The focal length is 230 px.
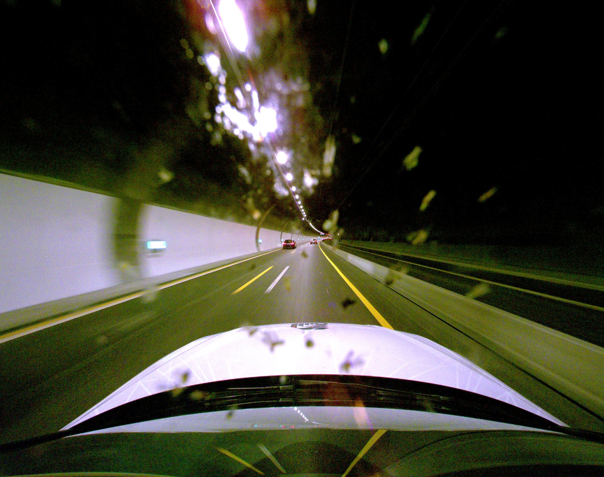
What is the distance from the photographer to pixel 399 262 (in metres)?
13.9

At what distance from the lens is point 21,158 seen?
5106mm

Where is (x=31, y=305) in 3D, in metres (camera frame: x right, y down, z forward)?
(-6.31, 1.55, 5.19)

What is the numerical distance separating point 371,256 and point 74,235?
57.2 feet

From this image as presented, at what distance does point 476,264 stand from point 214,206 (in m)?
15.6

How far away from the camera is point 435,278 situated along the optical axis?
8.34 metres

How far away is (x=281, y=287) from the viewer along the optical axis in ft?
23.5

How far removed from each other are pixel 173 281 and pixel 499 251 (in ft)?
50.3

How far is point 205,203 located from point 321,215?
47.7m

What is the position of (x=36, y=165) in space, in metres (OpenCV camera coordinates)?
(-6.47, -1.70, 5.41)

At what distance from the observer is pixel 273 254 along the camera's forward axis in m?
22.4

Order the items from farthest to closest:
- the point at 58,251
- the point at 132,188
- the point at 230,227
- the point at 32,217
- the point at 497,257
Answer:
the point at 230,227
the point at 497,257
the point at 132,188
the point at 58,251
the point at 32,217

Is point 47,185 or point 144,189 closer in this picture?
point 47,185

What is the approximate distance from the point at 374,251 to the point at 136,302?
24087 mm

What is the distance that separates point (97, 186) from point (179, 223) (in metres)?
4.89

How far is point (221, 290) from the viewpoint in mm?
6768

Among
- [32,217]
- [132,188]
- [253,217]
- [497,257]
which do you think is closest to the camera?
[32,217]

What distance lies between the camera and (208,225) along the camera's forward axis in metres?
15.1

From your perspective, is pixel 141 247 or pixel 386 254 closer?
pixel 141 247

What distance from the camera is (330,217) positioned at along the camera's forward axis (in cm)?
5998

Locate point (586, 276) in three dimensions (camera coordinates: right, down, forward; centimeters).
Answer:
(958, 132, 772)

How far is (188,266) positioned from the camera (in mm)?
12252
